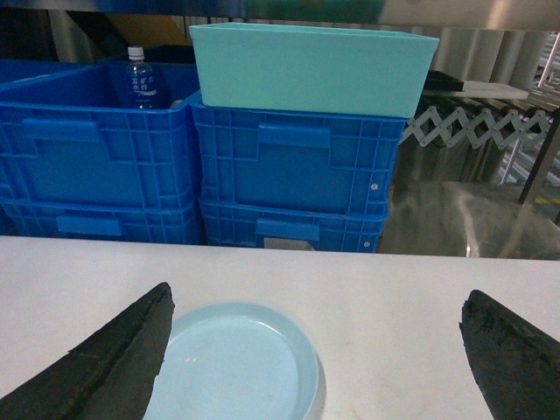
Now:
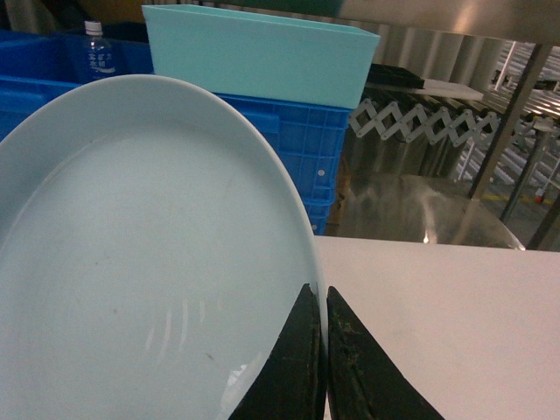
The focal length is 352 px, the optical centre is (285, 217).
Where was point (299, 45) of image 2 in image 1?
[352, 54]
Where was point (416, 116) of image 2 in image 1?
[456, 120]
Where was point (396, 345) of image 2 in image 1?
hidden
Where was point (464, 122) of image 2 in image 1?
[509, 123]
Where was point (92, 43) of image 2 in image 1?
[134, 67]
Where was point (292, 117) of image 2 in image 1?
[344, 130]
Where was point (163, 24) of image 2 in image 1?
[211, 43]
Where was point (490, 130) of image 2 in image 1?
[539, 130]
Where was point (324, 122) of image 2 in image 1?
[378, 134]
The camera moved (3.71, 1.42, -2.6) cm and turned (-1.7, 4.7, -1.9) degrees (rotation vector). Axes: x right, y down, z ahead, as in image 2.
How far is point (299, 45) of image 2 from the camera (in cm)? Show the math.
In image 1: (352, 54)
Lens distortion: small
Corrected for the turn = (352, 54) rotated by (1.7, -4.7, 1.9) degrees = (329, 45)
Parallax in x = 329 − 299 = 30 px
Pixels from centre = 329 − 285 = 44 px
Depth = (focal length × move right − pixels from centre × move ahead) / parallax = (352 × 3.71 − 44 × (-2.6)) / 30 = (1305.92 − (-114.4)) / 30 = 1420.32 / 30 = 47.3 cm
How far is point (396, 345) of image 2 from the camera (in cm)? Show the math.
In image 1: hidden, so can't triangulate
Estimated depth ≈ 43.4 cm
